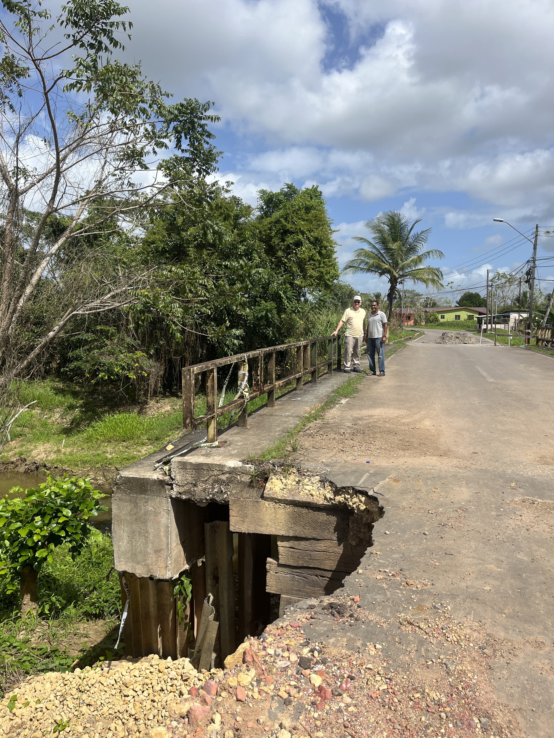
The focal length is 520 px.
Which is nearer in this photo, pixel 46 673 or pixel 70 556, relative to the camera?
pixel 46 673

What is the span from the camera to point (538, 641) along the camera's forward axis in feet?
8.57

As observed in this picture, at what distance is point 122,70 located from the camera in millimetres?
8961

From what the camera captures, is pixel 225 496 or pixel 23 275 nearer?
pixel 225 496

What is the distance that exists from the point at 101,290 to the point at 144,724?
940 centimetres

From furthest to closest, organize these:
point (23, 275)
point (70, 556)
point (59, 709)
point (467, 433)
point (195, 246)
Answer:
1. point (195, 246)
2. point (23, 275)
3. point (70, 556)
4. point (467, 433)
5. point (59, 709)

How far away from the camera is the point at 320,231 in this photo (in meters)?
15.9

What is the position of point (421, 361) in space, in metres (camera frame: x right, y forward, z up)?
(4.20, 15.06, 0.21)

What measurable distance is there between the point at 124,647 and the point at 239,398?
302 cm

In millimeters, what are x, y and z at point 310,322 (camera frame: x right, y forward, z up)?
(888, 13812, 1227)

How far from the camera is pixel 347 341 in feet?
37.3

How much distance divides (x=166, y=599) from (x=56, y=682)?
46.8 inches

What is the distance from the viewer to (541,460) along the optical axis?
17.4 feet

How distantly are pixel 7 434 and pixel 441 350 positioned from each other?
16.0 m

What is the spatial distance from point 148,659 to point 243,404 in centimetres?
285

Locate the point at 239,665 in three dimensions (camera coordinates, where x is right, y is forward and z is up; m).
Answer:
(-0.19, 2.65, -1.52)

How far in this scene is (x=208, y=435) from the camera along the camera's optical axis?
18.1 feet

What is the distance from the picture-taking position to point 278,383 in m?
7.68

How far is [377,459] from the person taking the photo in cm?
530

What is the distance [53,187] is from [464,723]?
31.5ft

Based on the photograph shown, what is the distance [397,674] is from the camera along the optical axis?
2.45 meters

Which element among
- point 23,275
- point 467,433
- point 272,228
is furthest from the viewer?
point 272,228

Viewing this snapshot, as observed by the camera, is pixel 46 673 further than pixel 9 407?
No
